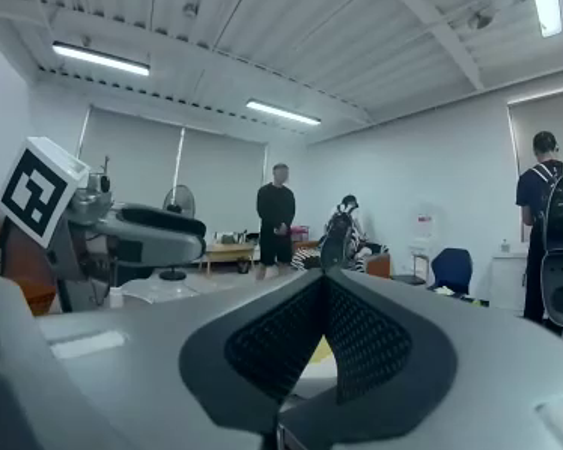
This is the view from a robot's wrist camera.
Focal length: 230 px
**Question:** the depth at the spot at pixel (389, 136)?
(a) 1.46 meters
(b) 2.14 meters
(c) 3.12 meters
(d) 4.55 meters
**Answer:** c

**Question:** In this picture, how far from the camera is the spot at pixel (399, 185)?
(a) 3.03 meters
(b) 1.68 meters
**Answer:** a

**Question:** Which of the spot at pixel (222, 60) and the spot at pixel (383, 234) is at the greater distance from the camera?
(a) the spot at pixel (222, 60)
(b) the spot at pixel (383, 234)
**Answer:** b

**Question:** Could you estimate how far the spot at pixel (419, 221) is from the camera?
(a) 2.60 meters
(b) 0.55 meters
(c) 1.55 meters
(d) 0.93 meters
**Answer:** a

**Question:** For my depth test, please say which of the spot at pixel (261, 155) and the spot at pixel (407, 265) is the farther object.
(a) the spot at pixel (407, 265)
(b) the spot at pixel (261, 155)
**Answer:** b

**Question:** Please estimate how far the spot at pixel (419, 221) lies from the spot at pixel (222, 60).
(a) 3.08 meters
(b) 1.75 meters
**Answer:** a

